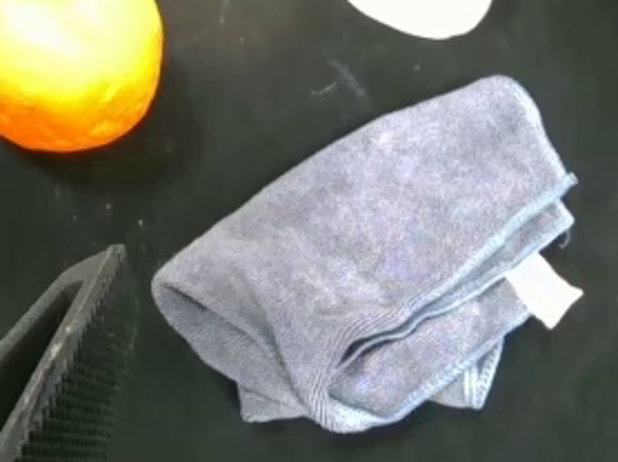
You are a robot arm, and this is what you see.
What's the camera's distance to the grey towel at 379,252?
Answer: 28.3 centimeters
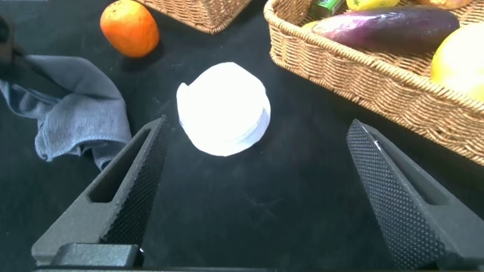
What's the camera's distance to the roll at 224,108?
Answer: 26.6 centimeters
